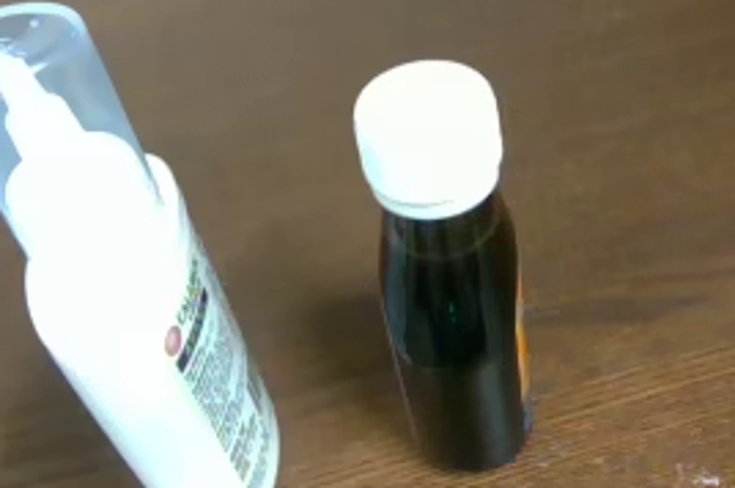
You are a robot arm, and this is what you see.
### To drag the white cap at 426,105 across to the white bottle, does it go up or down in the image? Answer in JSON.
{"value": "down"}

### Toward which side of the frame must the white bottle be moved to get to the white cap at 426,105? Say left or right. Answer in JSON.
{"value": "right"}

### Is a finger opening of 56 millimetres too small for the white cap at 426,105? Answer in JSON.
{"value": false}

